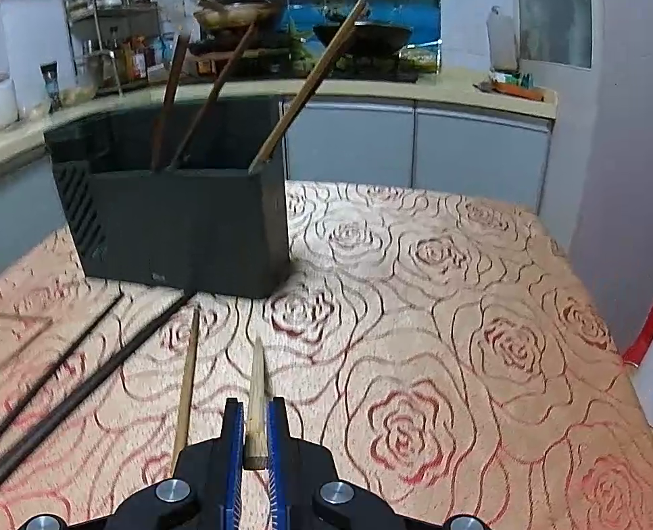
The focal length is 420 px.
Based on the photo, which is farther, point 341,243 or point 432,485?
point 341,243

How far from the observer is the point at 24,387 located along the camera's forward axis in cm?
24.4

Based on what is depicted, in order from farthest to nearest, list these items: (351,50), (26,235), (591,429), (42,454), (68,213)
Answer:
(351,50), (26,235), (68,213), (591,429), (42,454)

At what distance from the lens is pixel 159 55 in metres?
1.455

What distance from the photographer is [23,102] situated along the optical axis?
1.024 metres

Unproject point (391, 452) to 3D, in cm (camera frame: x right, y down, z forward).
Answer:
(4.0, 10.6, 22.0)

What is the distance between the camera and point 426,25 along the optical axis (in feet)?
4.556

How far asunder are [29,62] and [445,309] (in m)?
1.471

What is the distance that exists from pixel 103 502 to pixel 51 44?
1.567 m

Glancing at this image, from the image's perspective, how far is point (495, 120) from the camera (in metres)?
1.013

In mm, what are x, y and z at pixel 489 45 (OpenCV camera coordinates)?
(660, -855, 1371)

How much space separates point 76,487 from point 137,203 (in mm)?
232

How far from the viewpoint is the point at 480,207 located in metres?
0.546

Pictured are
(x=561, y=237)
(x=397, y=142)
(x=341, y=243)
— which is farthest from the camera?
(x=397, y=142)

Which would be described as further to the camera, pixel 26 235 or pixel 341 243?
pixel 26 235

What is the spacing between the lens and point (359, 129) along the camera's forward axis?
1.116m

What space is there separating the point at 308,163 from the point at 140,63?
33.33 inches

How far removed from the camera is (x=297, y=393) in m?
0.260

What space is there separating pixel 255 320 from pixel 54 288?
0.230 m

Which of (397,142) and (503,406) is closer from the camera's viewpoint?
(503,406)

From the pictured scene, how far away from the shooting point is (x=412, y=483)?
0.661ft

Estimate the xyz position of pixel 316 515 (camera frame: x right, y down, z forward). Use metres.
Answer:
(0.000, 0.047, 0.068)

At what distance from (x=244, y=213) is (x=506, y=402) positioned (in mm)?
233
